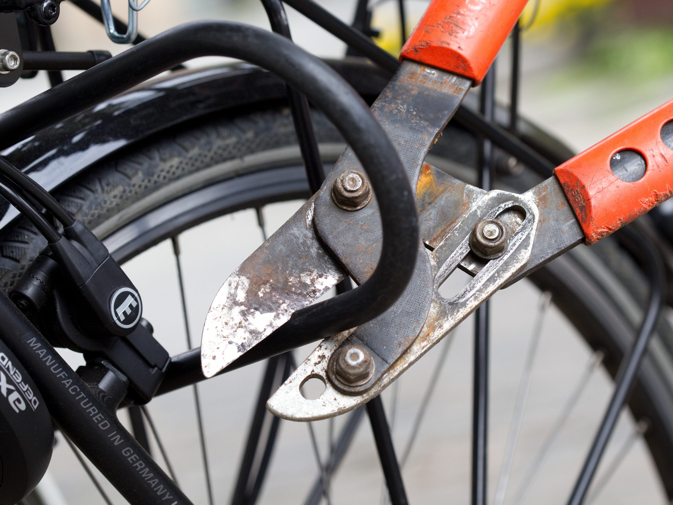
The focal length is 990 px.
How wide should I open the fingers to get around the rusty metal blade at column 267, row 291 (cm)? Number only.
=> 2.3
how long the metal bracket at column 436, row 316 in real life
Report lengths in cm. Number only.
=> 11.0
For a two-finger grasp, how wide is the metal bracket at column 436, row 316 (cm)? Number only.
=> 2.8
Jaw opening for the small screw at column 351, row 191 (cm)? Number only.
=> 1.3
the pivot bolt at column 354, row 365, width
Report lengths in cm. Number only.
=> 1.3
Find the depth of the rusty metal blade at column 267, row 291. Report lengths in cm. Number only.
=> 32.1
